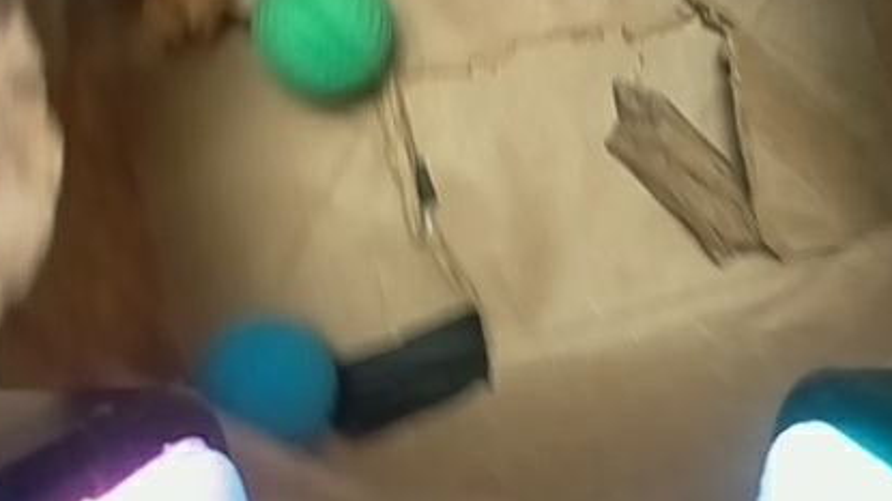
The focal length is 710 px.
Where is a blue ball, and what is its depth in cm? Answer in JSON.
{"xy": [267, 375], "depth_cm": 18.9}
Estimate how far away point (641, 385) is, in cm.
20.9
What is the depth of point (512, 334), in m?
0.223
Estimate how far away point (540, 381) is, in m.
0.218
